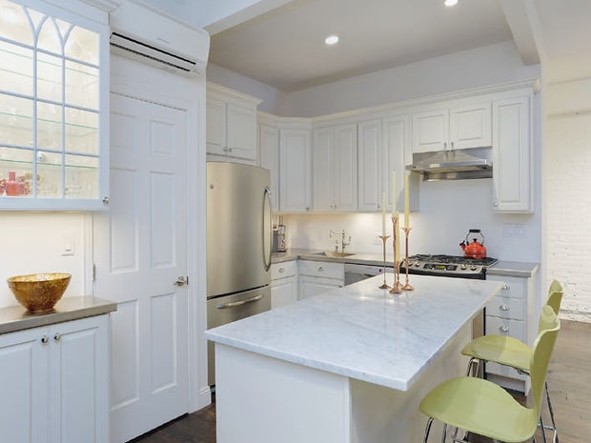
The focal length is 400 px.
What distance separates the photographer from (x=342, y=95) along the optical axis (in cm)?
483

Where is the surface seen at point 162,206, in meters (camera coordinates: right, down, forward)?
(-0.88, -0.10, 2.67)

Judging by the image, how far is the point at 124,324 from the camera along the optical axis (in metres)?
2.47

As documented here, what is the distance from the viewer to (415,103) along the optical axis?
3944 mm

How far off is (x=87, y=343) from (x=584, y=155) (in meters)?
5.78

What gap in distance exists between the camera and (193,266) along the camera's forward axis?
2.87 metres

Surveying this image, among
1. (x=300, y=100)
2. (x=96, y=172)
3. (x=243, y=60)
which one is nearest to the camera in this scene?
(x=96, y=172)

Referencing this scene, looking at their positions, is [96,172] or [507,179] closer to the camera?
[96,172]

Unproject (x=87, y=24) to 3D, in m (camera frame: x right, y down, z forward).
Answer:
(-1.09, -1.03, 2.07)

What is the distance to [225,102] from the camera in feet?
11.8

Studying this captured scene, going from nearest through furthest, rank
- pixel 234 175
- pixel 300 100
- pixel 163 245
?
1. pixel 163 245
2. pixel 234 175
3. pixel 300 100

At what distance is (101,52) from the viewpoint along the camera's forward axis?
2.13 m

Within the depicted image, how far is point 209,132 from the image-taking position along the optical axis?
3439 millimetres

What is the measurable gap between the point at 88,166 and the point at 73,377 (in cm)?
106

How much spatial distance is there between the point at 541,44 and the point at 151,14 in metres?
3.33

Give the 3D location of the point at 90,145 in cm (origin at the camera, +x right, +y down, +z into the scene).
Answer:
(-109, -41, 211)

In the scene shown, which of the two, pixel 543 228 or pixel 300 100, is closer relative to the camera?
pixel 543 228

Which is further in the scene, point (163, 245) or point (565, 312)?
point (565, 312)

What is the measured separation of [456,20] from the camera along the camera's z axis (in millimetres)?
3323

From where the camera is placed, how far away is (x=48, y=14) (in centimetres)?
192

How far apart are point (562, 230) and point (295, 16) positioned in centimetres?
443

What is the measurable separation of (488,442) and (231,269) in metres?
2.09

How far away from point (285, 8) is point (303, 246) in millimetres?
2883
